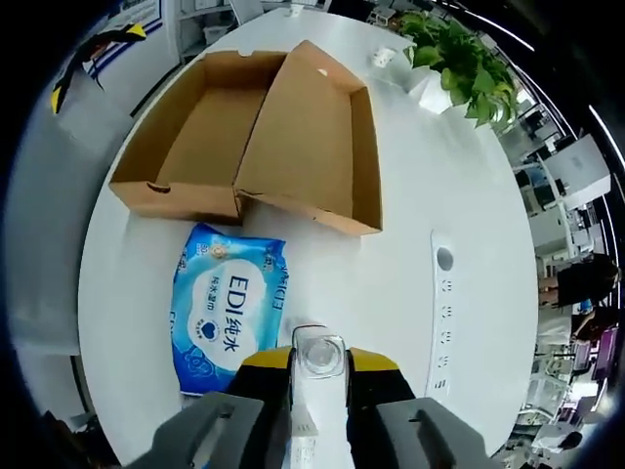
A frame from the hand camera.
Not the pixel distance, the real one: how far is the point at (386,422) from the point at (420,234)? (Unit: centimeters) My estimate is 29.9 cm.
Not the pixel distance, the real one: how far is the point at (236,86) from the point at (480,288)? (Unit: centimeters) My estimate is 61.7 cm.
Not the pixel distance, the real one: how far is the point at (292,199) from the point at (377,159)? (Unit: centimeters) My estimate is 15.1 cm.
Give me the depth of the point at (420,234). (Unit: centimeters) It's about 29.7 cm away.
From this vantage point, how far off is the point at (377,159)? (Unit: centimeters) I'd say 24.7 cm.
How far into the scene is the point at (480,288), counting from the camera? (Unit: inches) I'd say 12.4 in.
